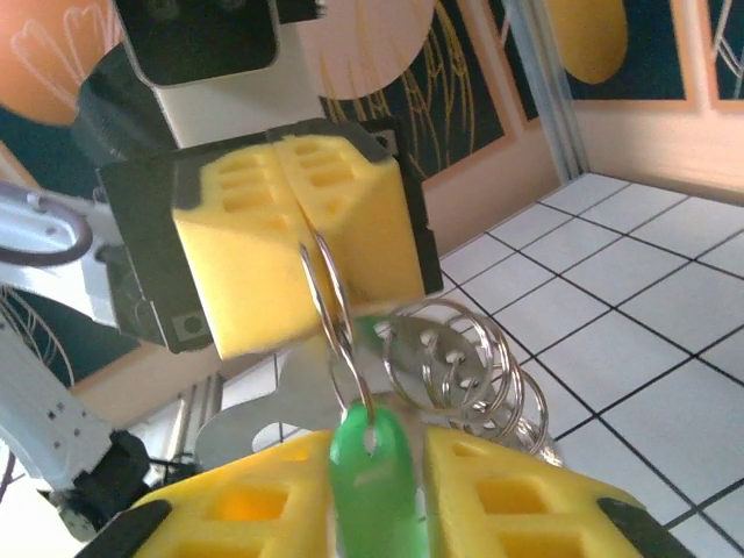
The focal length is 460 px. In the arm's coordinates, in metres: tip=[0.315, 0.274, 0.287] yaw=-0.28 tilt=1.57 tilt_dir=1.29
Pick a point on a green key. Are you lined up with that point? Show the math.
Green key: at (374, 488)
Where the gripper would land if it went straight down: (381, 453)
Error right in the image: about 0.000 m
Error up in the image: about -0.012 m
Image right, in the arm's axes = (cos(yaw), sin(yaw)) = (cos(-0.28), sin(-0.28)) = (0.961, -0.276)
Image up, in the arm's axes = (-sin(yaw), cos(yaw)) = (0.276, 0.961)
Move = error right * image right + error up * image up = 0.000 * (0.961, -0.276) + (-0.012) * (0.276, 0.961) = (-0.003, -0.012) m
Target = tip + move = (0.315, 0.274) + (-0.003, -0.012) = (0.312, 0.262) m
Length of the move = sqrt((-0.003)^2 + (-0.012)^2) = 0.012 m
Lined up (within 0.02 m)? 0.012 < 0.02, so yes
